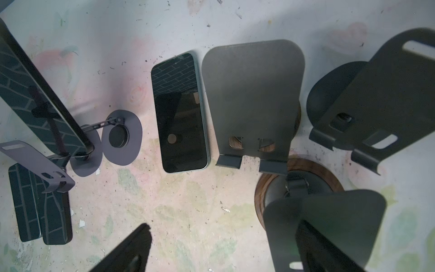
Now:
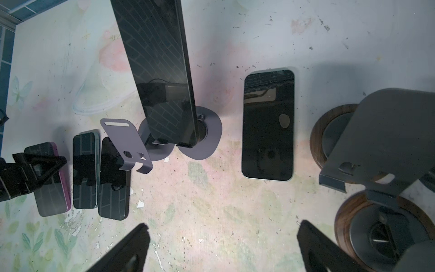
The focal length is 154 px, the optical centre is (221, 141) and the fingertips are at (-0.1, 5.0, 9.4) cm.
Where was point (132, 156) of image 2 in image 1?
[52, 176]
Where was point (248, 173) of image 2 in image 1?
[170, 169]
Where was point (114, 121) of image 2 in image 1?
[9, 144]
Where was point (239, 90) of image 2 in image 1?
[150, 84]
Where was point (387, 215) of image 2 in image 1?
[288, 182]
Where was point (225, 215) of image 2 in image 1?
[157, 216]
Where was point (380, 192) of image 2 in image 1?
[273, 160]
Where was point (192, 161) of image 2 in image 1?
[120, 168]
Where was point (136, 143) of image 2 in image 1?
[45, 162]
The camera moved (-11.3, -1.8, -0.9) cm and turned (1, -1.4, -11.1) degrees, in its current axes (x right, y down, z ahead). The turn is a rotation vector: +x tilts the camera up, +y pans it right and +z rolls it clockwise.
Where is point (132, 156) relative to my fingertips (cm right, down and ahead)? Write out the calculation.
Same point in image 1: (52, 176)
Lens distortion: small
With the camera's turn undone = (52, 176) rotated by (-1, 1.4, 11.1) degrees = (56, 146)
Disparity in x = 56 − 132 = -76 px
Pixels from centre = 56 − 221 = -165 px
Depth = (focal length × move right − pixels from centre × move ahead) ÷ disparity = (154 × (-11.3) − (-165) × (-0.9)) ÷ (-76) = (-1740.2 − 148.5) ÷ (-76) = -1888.7 ÷ (-76) = 24.9 cm
Right of the camera ≈ -14.4 cm
Down from the camera ≈ 2.2 cm
From the fingertips = (right, down, depth) − fingertips = (-14.4, 2.2, 24.9) − (-0.1, 5.0, 9.4) = (-14.3, -2.8, 15.5) cm
Between the fingers? no
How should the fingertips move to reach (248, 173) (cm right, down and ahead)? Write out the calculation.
Same point in image 1: (170, 169)
Lens distortion: small
With the camera's turn undone = (170, 169) rotated by (-1, 1.4, 11.1) degrees = (169, 162)
Disparity in x = 169 − 248 = -79 px
Pixels from centre = 169 − 221 = -52 px
Depth = (focal length × move right − pixels from centre × move ahead) ÷ disparity = (154 × (-11.3) − (-52) × (-0.9)) ÷ (-79) = (-1740.2 − 46.8) ÷ (-79) = -1787 ÷ (-79) = 22.6 cm
Right of the camera ≈ 4.1 cm
Down from the camera ≈ 4.4 cm
From the fingertips = (right, down, depth) − fingertips = (4.1, 4.4, 22.6) − (-0.1, 5.0, 9.4) = (4.2, -0.6, 13.2) cm
Between the fingers? no
